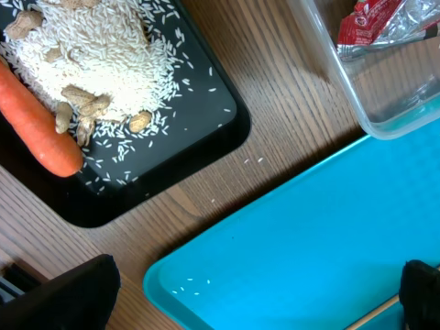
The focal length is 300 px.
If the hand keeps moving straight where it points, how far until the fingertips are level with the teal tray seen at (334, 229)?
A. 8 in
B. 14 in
A
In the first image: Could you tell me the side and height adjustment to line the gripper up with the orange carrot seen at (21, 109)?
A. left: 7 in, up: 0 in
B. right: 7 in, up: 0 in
A
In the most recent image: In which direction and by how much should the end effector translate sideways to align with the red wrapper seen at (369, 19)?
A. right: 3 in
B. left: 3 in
A
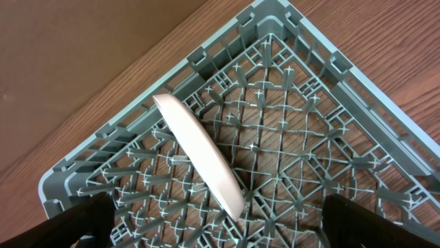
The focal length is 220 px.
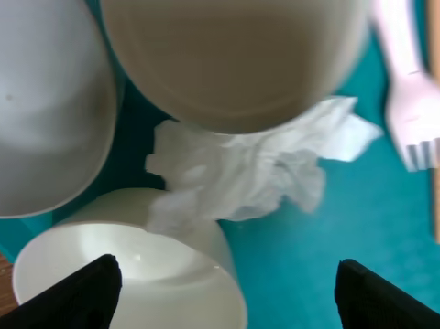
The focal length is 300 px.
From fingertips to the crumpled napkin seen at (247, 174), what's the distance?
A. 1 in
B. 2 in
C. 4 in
B
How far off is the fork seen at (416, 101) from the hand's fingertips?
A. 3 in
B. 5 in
B
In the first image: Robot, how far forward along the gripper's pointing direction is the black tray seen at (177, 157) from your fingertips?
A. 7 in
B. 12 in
A
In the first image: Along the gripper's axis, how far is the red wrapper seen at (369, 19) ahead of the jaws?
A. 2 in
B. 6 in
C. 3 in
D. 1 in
B
